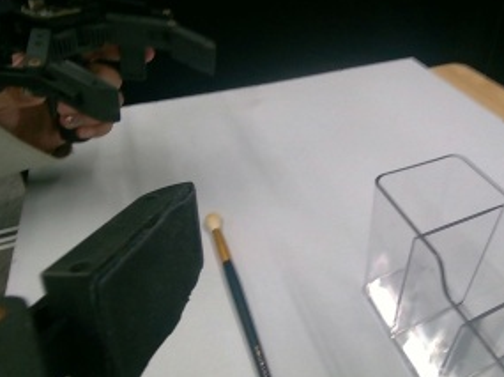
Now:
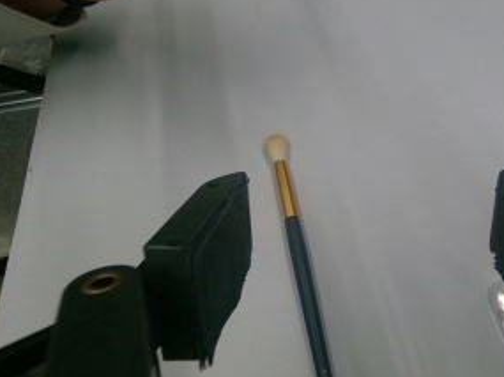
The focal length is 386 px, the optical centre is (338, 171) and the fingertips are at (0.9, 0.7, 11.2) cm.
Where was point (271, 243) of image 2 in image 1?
[212, 279]
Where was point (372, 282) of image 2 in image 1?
[286, 295]
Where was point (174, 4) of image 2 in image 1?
[137, 145]
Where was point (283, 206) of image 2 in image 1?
[220, 255]
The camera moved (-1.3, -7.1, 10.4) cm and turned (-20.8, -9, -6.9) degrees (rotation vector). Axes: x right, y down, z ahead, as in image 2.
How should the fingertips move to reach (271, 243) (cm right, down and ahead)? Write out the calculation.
In image 1: (212, 279)
Lens distortion: small
Without the rotation = (212, 279) rotated by (20.8, 9, 6.9) degrees = (276, 124)
Shift in y = 124 − 243 = -119 px
Pixels from centre = 124 − 171 = -47 px
Depth = (focal length × move down − pixels from centre × move ahead) ÷ shift = (386 × (-7.1) − (-47) × 10.4) ÷ (-119) = (-2740.6 − (-488.8)) ÷ (-119) = -2251.8 ÷ (-119) = 18.9 cm
Right of the camera = (x − centre x) × depth ÷ focal length = (271 − 338) × 18.9 ÷ 386 = -3.3 cm
Down from the camera = (y − centre y) × depth ÷ focal length = (243 − 171) × 18.9 ÷ 386 = 3.5 cm
Offset = (right, down, depth) − fingertips = (-3.3, 3.5, 18.9) − (0.9, 0.7, 11.2) = (-4.2, 2.8, 7.7) cm
Between the fingers? no
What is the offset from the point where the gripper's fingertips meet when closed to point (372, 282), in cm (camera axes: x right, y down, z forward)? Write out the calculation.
In image 1: (286, 295)
Lens distortion: small
Without the rotation = (286, 295) rotated by (20.8, 9, 6.9) degrees = (343, 147)
Shift in y = 147 − 282 = -135 px
Pixels from centre = 147 − 171 = -24 px
Depth = (focal length × move down − pixels from centre × move ahead) ÷ shift = (386 × (-7.1) − (-24) × 10.4) ÷ (-135) = (-2740.6 − (-249.6)) ÷ (-135) = -2491 ÷ (-135) = 18.5 cm
Right of the camera = (x − centre x) × depth ÷ focal length = (372 − 338) × 18.5 ÷ 386 = 1.6 cm
Down from the camera = (y − centre y) × depth ÷ focal length = (282 − 171) × 18.5 ÷ 386 = 5.3 cm
Offset = (right, down, depth) − fingertips = (1.6, 5.3, 18.5) − (0.9, 0.7, 11.2) = (0.7, 4.6, 7.3) cm
Between the fingers? no
